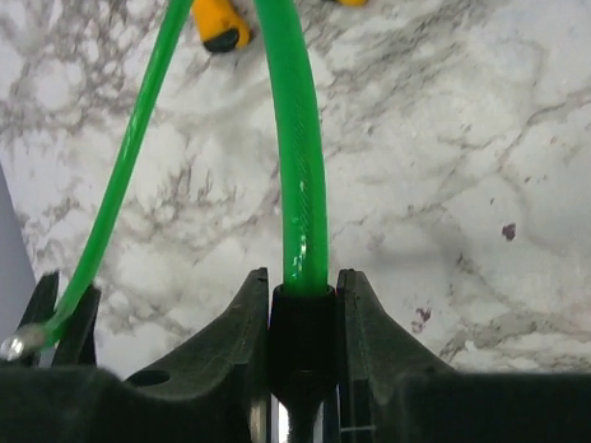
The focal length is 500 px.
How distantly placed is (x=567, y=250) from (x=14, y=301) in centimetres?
72.7

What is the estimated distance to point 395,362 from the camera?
80 mm

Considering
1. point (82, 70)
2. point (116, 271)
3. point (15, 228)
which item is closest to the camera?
point (82, 70)

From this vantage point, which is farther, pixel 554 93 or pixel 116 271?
pixel 116 271

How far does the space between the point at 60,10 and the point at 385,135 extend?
0.391m

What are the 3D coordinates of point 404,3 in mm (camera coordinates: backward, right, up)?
(-274, 61, 123)

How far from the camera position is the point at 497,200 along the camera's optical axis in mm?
263

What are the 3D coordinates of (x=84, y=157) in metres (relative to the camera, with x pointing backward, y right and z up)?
(-0.544, -0.222, 0.068)

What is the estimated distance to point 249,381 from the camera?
0.074 metres

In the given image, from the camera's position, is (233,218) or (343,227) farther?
(233,218)

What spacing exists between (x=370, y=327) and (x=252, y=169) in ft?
0.969

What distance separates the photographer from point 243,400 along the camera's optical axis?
6.5 cm

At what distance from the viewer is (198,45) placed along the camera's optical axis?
391mm

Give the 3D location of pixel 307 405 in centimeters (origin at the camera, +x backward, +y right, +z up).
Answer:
(-11.8, 0.3, -4.3)

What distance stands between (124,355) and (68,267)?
134mm

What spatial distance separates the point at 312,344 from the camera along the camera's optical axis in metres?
0.120

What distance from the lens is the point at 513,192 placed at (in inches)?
10.09

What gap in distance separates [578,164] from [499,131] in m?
0.043

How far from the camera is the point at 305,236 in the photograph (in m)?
0.118

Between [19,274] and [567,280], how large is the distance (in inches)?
28.53

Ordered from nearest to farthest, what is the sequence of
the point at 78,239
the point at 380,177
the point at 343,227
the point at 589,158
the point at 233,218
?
the point at 589,158 → the point at 380,177 → the point at 343,227 → the point at 233,218 → the point at 78,239

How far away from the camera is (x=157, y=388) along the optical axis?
0.071m

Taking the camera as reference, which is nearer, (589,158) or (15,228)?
(589,158)
